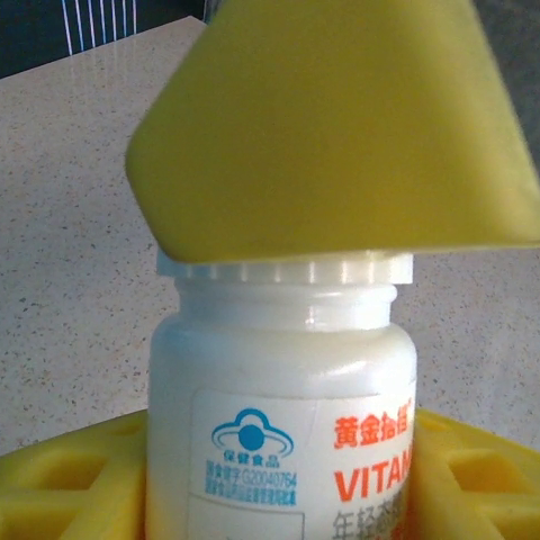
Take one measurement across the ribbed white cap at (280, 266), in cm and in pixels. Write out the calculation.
Physical size ≈ 4.1 cm
Opposite edges: (158, 266), (412, 268)
Size in pixels = sqrt((412 - 158)^2 + (268 - 266)^2) = 254 px
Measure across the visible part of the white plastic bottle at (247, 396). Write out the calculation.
Physical size ≈ 4.2 cm
Opposite edges: (150, 396), (414, 396)
Size in pixels = 414 - 150 = 264 px
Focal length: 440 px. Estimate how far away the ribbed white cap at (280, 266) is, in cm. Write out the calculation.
Depth = focal length * physical size / size in pixels = 440 * 4.1 / 254 = 7.1 cm
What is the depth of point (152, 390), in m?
0.070
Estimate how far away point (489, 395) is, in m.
0.366
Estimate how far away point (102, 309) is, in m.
0.338
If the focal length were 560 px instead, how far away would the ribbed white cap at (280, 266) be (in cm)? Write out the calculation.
Depth = focal length * physical size / size in pixels = 560 * 4.1 / 254 = 9.0 cm
